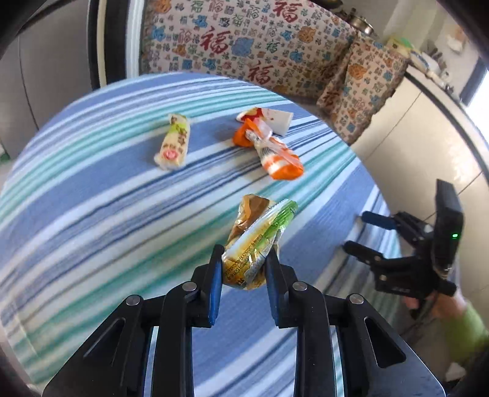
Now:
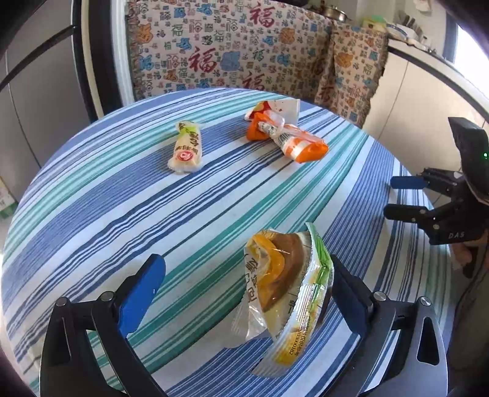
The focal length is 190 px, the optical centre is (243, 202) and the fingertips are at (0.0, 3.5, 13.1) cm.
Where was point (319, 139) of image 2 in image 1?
[298, 160]
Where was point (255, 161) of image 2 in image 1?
[234, 168]
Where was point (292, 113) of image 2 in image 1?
[282, 125]
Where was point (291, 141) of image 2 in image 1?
[271, 157]
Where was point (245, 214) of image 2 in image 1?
[212, 220]
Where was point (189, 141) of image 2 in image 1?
[176, 140]
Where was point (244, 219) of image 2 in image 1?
[210, 225]
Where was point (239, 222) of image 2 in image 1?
[205, 227]
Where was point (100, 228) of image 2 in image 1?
[85, 211]
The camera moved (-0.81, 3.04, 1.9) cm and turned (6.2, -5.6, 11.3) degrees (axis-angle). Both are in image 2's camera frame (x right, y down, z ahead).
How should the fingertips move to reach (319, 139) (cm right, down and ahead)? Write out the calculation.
In image 1: (298, 160)
Lens distortion: too large to triangulate
Depth ≈ 18.9 cm
Right of the camera ≈ 8.4 cm
Down from the camera ≈ -7.0 cm
From the fingertips = (right, down, depth) - fingertips = (8.4, -7.0, 18.9) - (0.0, 3.5, 13.1) = (8.4, -10.5, 5.8) cm
Is that point where the fingertips would close? no
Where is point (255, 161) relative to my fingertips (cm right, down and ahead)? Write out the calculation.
In image 1: (234, 168)
Lens distortion: small
Corrected for the turn = (234, 168) rotated by (-6.2, 5.6, -11.3) degrees = (248, 189)
Parallax in y = 189 - 161 = 28 px
Pixels from centre = 189 - 202 = -13 px
Depth = (focal length · move down - pixels from centre · move ahead) / parallax = (190 · 3.04 - (-13) · 1.9) / 28 = (577.6 - (-24.7)) / 28 = 602.3 / 28 = 21.5 cm
Right of the camera = (x - centre x) · depth / focal length = (255 - 243) · 21.5 / 190 = 1.4 cm
Down from the camera = (y - centre y) · depth / focal length = (161 - 202) · 21.5 / 190 = -4.6 cm
From the fingertips = (right, down, depth) - fingertips = (1.4, -4.6, 21.5) - (0.0, 3.5, 13.1) = (1.4, -8.1, 8.4) cm
Is that point where the fingertips would close? no
